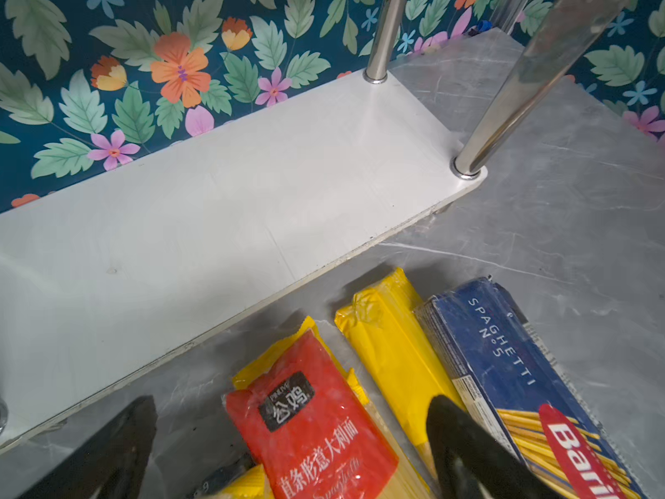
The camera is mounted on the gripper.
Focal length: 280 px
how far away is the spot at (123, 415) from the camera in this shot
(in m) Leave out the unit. 0.07
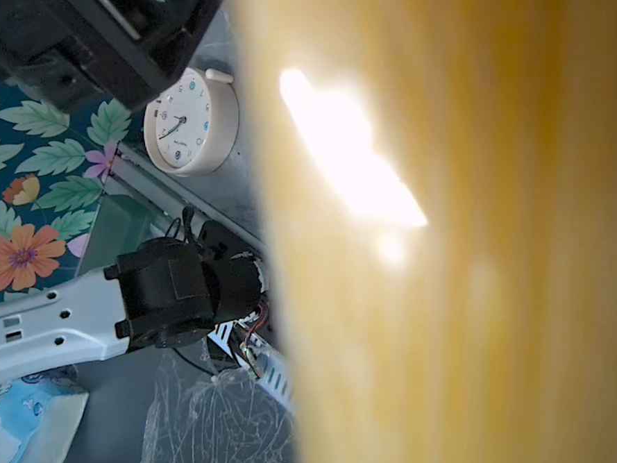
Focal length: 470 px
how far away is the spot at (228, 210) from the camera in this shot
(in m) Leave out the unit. 0.65
